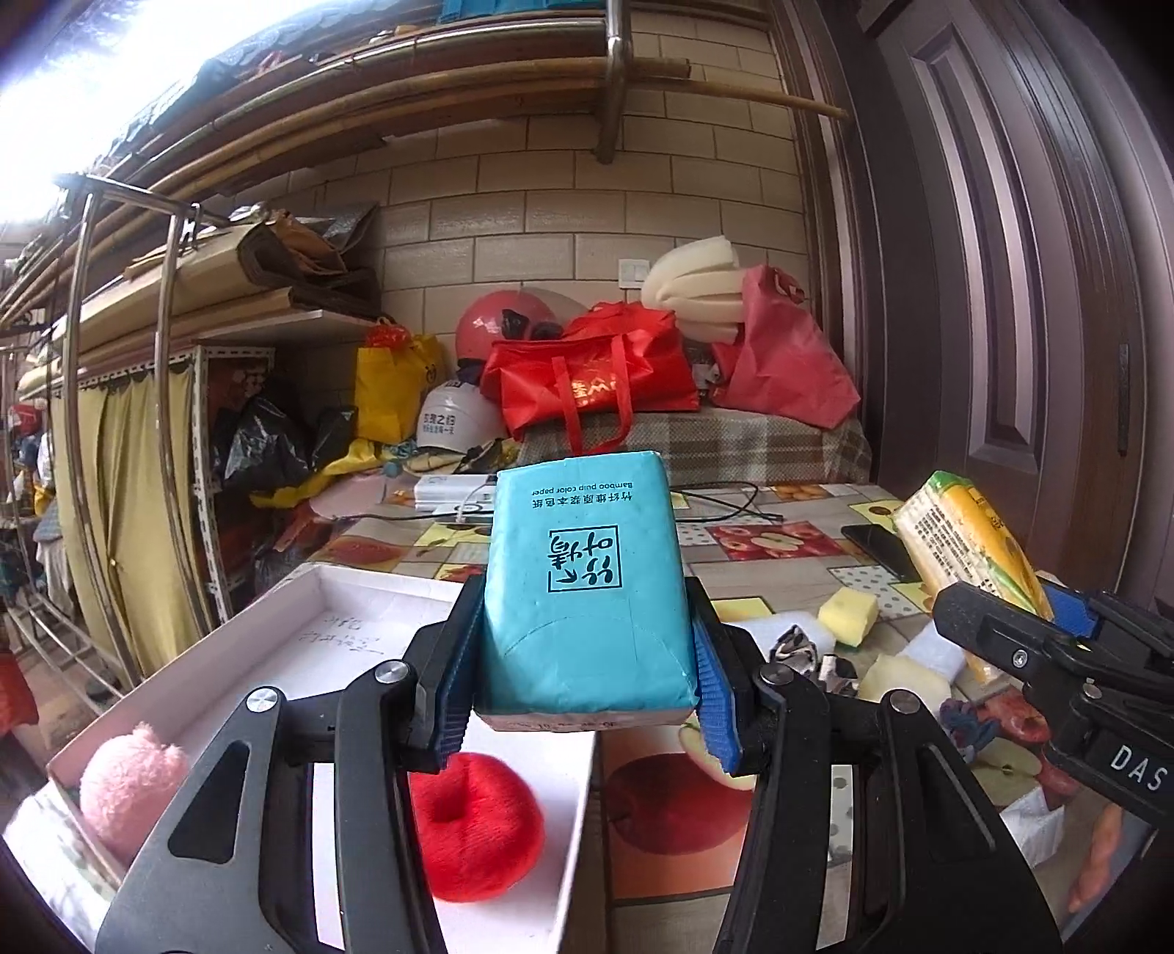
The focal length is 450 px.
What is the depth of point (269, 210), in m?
0.63
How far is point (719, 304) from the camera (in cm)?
87.5
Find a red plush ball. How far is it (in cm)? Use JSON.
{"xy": [478, 820], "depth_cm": 12.2}
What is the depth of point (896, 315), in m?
0.75
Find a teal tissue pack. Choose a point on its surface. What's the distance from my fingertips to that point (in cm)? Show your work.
Where the fingertips would meet: at (580, 599), depth ≈ 13.1 cm
Teal tissue pack: at (588, 637), depth ≈ 9.4 cm
Ahead = object depth − fingertip depth = 9.4 − 13.1 = -3.7 cm
Right of the fingertips ≈ 0.2 cm
Down from the fingertips ≈ -0.1 cm
Total distance = √(ahead² + right² + down²) = √((-3.7)² + 0.2² + (-0.1)²) = 3.7 cm
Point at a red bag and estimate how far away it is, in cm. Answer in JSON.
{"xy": [621, 356], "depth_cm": 80.4}
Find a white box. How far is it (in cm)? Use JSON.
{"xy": [328, 624], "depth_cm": 31.3}
